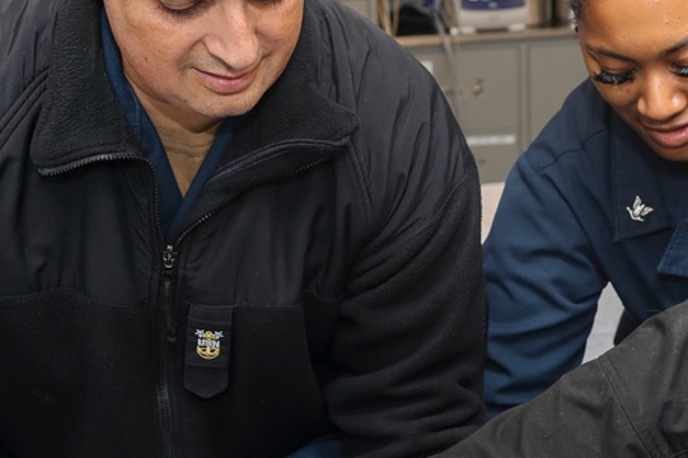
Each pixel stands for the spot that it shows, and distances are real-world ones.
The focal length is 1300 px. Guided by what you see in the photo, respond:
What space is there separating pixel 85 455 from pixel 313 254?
32 centimetres

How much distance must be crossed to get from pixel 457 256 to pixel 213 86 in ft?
1.02

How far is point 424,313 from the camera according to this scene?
1301 mm

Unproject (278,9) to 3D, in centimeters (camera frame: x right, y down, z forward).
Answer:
(-6, -19, 114)

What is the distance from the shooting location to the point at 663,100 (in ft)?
4.15

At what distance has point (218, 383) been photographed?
4.32 feet

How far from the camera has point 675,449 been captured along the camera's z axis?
1.11m

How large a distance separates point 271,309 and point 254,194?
11cm

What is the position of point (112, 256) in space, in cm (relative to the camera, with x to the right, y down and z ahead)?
(-22, 3, 128)

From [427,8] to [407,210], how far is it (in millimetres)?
2855

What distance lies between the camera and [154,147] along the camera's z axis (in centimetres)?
129

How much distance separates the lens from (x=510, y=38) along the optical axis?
12.5 ft

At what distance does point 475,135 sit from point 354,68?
8.47ft

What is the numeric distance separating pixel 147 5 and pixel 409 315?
40 centimetres

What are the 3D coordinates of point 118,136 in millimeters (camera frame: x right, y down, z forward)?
(-206, -85, 1227)

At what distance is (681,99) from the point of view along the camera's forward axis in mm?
1276

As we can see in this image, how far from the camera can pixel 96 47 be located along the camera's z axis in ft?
4.14

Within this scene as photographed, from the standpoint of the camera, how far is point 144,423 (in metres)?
1.36
